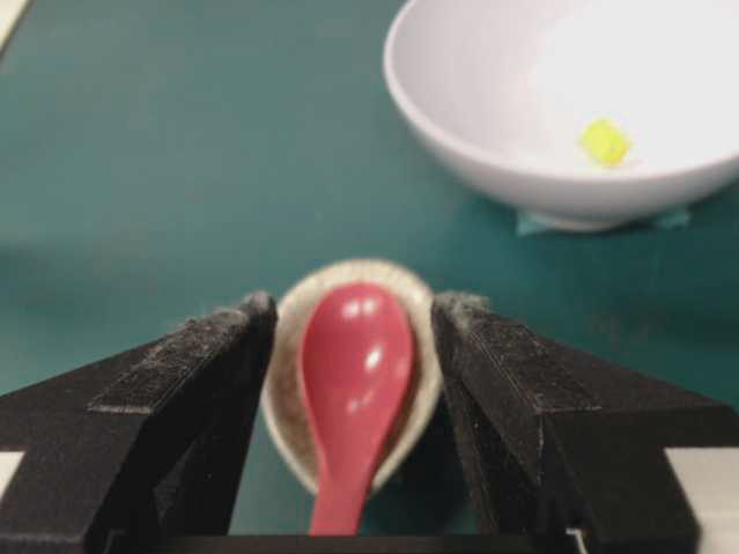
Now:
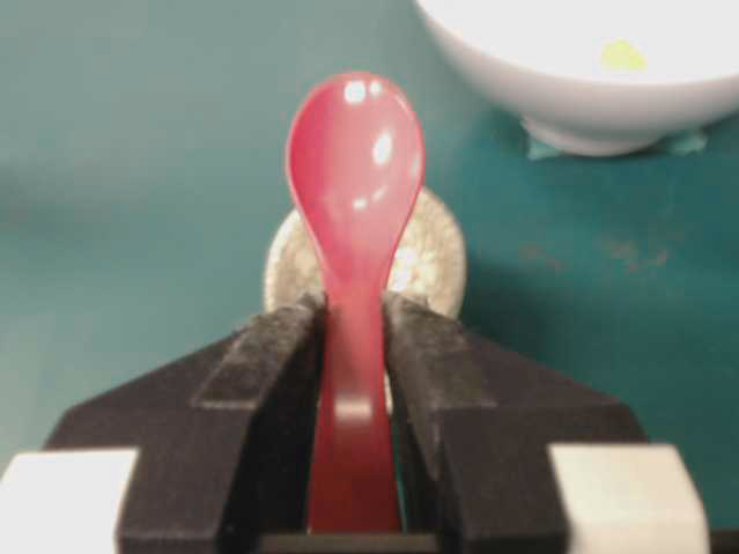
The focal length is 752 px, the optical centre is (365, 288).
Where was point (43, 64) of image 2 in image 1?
[65, 147]
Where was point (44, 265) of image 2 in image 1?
[60, 343]
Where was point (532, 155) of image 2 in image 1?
[520, 230]
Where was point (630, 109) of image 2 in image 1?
[602, 196]
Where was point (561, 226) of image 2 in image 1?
[548, 301]
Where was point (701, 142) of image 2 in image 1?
[686, 216]
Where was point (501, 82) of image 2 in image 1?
[480, 171]
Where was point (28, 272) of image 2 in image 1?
[45, 350]
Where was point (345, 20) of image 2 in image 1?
[347, 98]
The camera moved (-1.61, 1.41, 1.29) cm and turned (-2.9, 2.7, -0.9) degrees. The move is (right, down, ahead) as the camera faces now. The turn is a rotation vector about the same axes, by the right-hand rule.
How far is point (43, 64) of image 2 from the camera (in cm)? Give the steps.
Same point in image 1: (65, 147)
Lens distortion: small
With the camera's turn undone = (65, 147) rotated by (2.9, -2.7, 0.9) degrees = (22, 99)
Parallax in y = 99 - 64 = 35 px
Pixels from centre = 99 - 288 = -189 px
Depth = (focal length × move down - pixels from centre × move ahead) / parallax = (752 × 1.41 - (-189) × 1.29) / 35 = (1060.32 - (-243.81)) / 35 = 1304.13 / 35 = 37.3 cm
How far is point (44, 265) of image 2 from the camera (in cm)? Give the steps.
Same point in image 1: (60, 343)
Lens distortion: small
With the camera's turn undone = (60, 343) rotated by (2.9, -2.7, 0.9) degrees = (18, 300)
Parallax in y = 300 - 265 = 35 px
Pixels from centre = 300 - 288 = 12 px
Depth = (focal length × move down - pixels from centre × move ahead) / parallax = (752 × 1.41 - 12 × 1.29) / 35 = (1060.32 - 15.48) / 35 = 1044.84 / 35 = 29.9 cm
